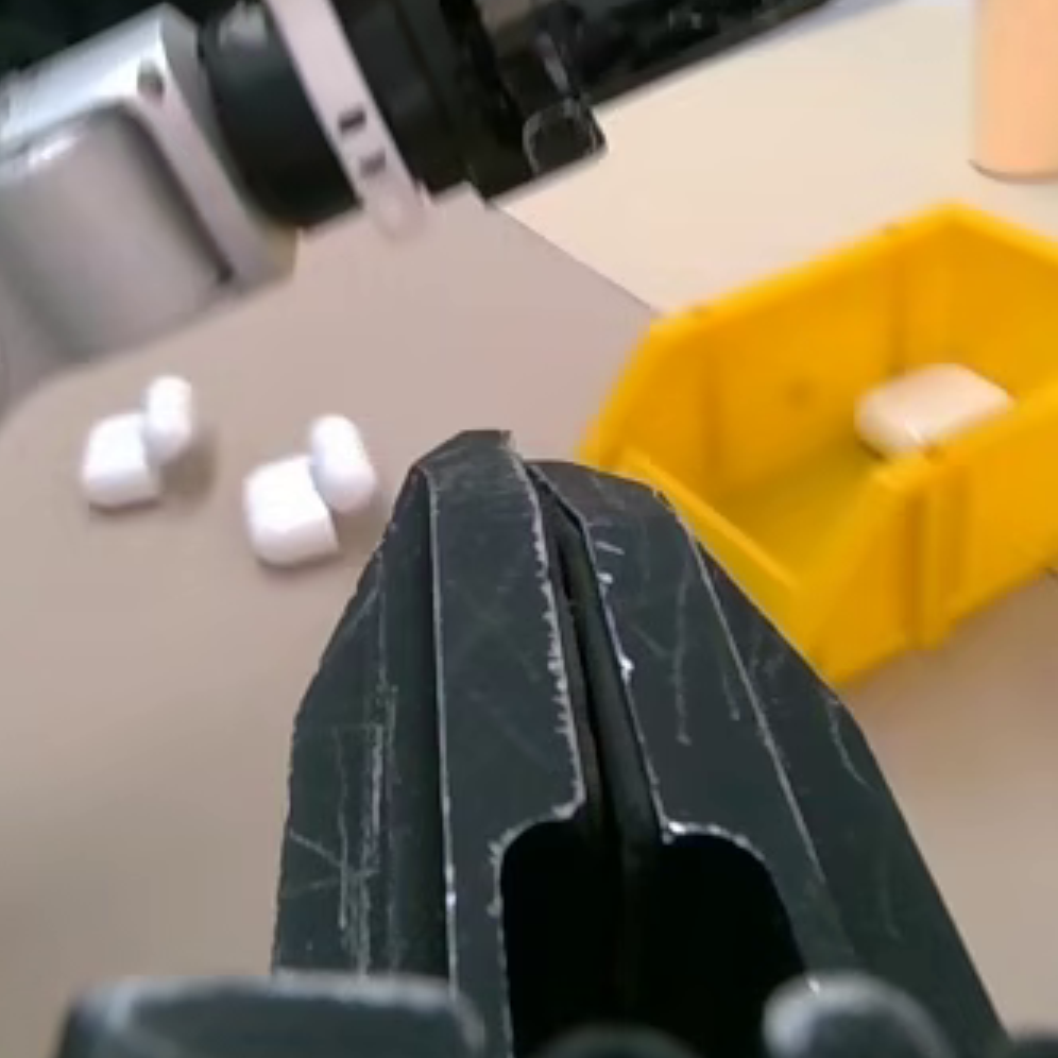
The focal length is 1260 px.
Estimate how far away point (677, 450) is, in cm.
42.5
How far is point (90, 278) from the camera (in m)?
0.249
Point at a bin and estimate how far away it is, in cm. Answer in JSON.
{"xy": [868, 549], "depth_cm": 33.1}
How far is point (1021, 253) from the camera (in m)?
0.426
